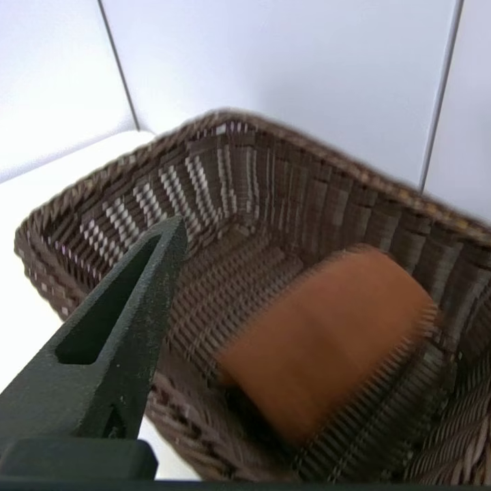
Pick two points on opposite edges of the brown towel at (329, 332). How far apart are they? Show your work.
Actual span ≈ 12.1 cm
Opposite edges: (254, 403), (400, 267)
Apparent span = √((400 - 254)² + (403 - 267)²) = 200 px
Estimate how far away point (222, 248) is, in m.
0.386
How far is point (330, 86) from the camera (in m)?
0.296
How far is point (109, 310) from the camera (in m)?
0.089
